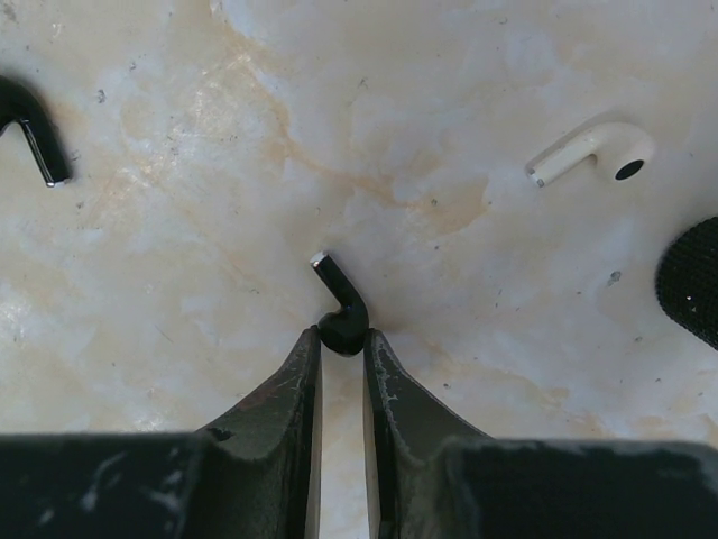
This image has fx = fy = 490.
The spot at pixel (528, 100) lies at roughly 5.2 inches from the camera.
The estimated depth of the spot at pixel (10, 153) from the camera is 5.1 inches.
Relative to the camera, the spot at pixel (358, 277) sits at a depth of 5.8 inches.
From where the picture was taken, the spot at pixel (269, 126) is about 5.2 inches away.
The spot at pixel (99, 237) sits 5.5 inches from the camera.
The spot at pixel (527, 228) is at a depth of 5.7 inches.
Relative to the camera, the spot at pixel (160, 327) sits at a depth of 5.9 inches.
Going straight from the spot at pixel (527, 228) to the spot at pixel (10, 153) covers 5.8 inches.
